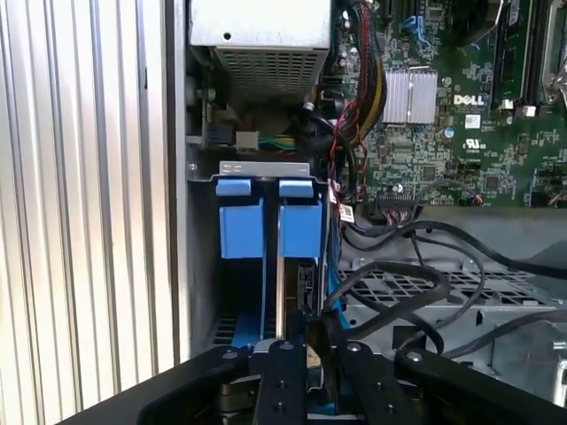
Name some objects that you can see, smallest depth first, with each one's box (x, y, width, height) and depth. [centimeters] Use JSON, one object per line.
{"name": "silver heat sink", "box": [190, 0, 141, 103], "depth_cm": 15.7}
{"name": "black cable", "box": [445, 309, 122, 50], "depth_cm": 20.5}
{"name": "black cable", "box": [348, 288, 97, 67], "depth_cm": 22.6}
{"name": "black cable", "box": [309, 113, 50, 87], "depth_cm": 22.6}
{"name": "black cable", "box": [399, 235, 86, 115], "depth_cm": 24.3}
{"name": "black RAM slot", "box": [522, 0, 30, 106], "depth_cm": 27.9}
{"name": "black RAM slot", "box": [491, 3, 19, 107], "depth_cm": 29.0}
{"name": "silver heat sink", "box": [383, 68, 55, 56], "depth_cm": 29.3}
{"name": "black cable", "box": [410, 179, 67, 41], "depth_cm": 30.4}
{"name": "green motherboard", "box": [336, 0, 231, 207], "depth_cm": 30.9}
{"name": "black cable", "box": [348, 223, 49, 14], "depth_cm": 31.0}

